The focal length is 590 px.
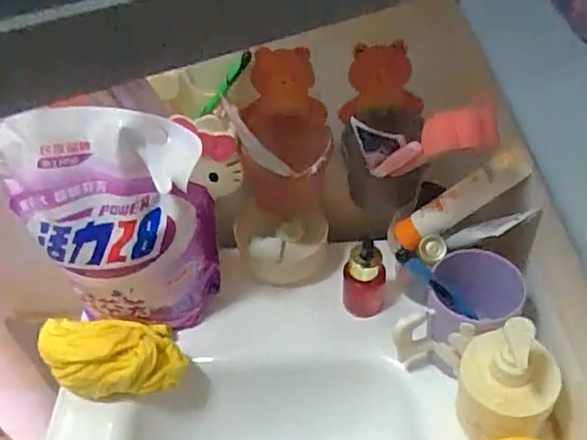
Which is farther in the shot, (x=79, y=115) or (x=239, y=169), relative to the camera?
(x=239, y=169)

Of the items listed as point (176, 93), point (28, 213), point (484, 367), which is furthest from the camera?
point (176, 93)

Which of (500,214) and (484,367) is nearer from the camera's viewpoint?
(484,367)

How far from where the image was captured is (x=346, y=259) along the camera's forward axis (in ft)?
2.152

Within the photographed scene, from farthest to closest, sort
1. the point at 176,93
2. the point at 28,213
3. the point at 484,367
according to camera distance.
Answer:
the point at 176,93 > the point at 28,213 > the point at 484,367

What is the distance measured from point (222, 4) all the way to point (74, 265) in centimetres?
30.4

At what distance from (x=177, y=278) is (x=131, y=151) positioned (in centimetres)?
14.5

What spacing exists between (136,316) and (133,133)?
0.209 m

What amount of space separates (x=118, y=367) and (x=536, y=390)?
0.375 metres

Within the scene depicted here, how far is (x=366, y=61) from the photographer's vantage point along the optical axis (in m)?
0.584

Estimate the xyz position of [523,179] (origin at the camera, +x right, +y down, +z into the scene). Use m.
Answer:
(0.225, -0.040, 0.571)

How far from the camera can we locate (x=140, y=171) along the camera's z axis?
0.530 m

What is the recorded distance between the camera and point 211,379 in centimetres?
63.4

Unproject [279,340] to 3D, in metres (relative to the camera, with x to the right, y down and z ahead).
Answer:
(-0.015, 0.133, 0.652)

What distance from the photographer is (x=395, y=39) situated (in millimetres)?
572

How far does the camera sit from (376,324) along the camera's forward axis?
25.26 inches

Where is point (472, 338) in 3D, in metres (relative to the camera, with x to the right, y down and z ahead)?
(0.157, 0.104, 0.514)

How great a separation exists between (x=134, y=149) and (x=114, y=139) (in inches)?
0.73

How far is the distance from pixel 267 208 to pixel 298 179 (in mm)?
87

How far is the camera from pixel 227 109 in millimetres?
566

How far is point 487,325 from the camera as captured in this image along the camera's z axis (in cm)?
51.1

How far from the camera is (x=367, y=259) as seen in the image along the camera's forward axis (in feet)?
2.023
